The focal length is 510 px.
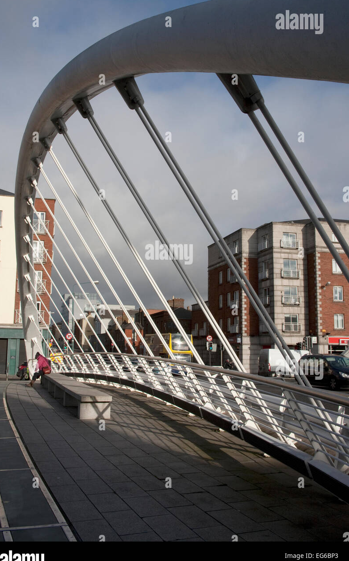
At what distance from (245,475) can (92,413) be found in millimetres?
3979

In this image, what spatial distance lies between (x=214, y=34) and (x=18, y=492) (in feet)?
15.2

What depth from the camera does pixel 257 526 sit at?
397 cm

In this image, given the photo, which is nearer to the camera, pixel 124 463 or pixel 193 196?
pixel 124 463

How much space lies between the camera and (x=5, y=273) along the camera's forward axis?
38327 millimetres

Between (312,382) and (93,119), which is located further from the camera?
(312,382)

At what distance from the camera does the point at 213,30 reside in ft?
16.0

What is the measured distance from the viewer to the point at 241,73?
476cm

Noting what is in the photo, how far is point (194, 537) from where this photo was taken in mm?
3708

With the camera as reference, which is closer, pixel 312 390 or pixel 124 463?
pixel 312 390

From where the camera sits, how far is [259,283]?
45.1 m

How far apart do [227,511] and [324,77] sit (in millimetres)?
3527

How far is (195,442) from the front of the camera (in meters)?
7.07

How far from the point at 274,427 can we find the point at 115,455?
6.46ft

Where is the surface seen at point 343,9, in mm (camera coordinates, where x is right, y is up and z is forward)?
(1111, 1786, 3324)

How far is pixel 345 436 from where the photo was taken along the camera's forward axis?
4.15 meters

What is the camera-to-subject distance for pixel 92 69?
9.51 m

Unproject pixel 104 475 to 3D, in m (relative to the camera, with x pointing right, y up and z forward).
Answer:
(-0.74, -2.05, 5.36)

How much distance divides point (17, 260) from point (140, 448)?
15043mm

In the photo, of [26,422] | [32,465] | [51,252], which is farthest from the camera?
[51,252]

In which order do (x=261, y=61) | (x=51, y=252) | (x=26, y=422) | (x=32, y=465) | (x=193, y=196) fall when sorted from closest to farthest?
(x=261, y=61) < (x=32, y=465) < (x=193, y=196) < (x=26, y=422) < (x=51, y=252)

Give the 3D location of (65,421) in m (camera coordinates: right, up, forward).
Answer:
(-1.87, -2.40, 8.67)

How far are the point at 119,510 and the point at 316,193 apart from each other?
10.4ft
